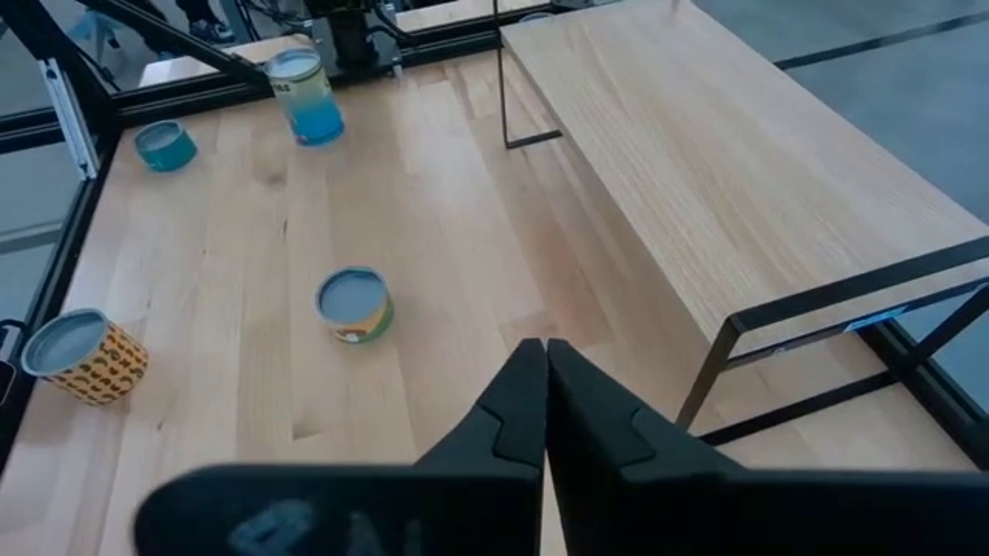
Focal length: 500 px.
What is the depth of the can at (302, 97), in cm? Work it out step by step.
Real size ≈ 6.1 cm
Edge pixels: (282, 105), (330, 88)
Apparent size = √((330 - 282)² + (105 - 88)²) = 51 px
Depth = focal length · real size / apparent size = 500 · 6.1 / 51 = 59.8 cm
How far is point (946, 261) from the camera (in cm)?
25.2
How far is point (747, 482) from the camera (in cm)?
3.5
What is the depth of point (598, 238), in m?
0.514
